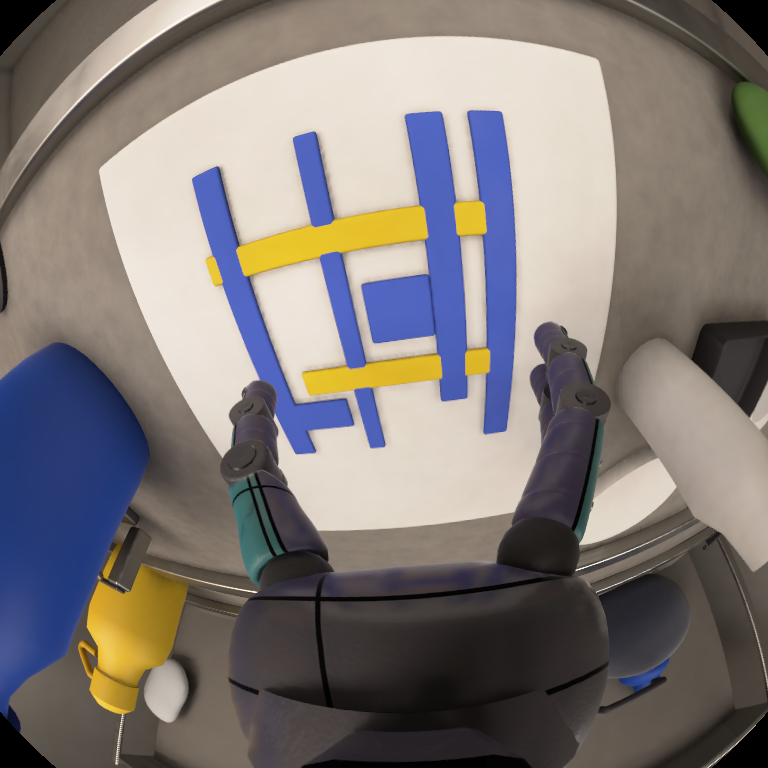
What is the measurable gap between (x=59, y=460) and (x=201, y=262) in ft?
0.515

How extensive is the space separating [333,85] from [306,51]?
0.087ft

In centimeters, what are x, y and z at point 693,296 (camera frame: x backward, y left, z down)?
(-12.1, -20.6, -5.8)

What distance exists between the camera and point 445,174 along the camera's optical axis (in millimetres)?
98

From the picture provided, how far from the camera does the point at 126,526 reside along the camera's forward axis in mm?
339

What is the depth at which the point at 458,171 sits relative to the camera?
0.325 ft

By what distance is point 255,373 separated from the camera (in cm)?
15.6

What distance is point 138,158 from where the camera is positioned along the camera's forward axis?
84 mm

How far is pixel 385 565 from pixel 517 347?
11.60 inches

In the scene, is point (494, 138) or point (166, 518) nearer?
point (494, 138)

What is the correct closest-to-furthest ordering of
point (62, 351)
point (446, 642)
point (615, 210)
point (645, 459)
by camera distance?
point (446, 642), point (615, 210), point (62, 351), point (645, 459)

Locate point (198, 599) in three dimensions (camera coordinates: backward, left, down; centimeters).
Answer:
(-56.5, 49.9, 57.9)

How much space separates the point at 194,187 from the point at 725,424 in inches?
10.72

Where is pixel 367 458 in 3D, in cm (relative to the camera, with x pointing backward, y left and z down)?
(-19.3, 1.1, 4.8)

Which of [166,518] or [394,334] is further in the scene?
[166,518]

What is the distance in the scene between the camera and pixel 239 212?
4.25 inches

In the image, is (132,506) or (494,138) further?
(132,506)

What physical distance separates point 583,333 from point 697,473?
99 millimetres

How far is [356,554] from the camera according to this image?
29.6cm

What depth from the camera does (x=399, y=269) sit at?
125mm

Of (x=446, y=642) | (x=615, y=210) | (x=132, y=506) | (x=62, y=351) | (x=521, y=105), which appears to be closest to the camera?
(x=446, y=642)

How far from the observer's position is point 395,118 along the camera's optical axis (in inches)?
3.42

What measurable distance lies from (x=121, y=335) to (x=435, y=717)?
0.229m
